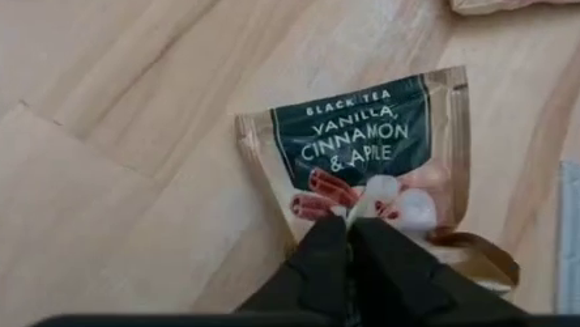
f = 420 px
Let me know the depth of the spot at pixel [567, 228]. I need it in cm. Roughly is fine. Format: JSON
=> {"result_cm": 11}
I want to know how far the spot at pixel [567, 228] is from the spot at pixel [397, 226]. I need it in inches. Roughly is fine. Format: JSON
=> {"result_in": 2}
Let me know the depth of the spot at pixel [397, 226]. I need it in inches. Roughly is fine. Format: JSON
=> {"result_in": 4}
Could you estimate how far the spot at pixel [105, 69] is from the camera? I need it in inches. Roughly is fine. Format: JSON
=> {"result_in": 4}
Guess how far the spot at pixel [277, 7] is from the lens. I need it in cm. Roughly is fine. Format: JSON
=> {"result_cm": 12}
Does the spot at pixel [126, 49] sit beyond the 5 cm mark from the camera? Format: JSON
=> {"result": true}
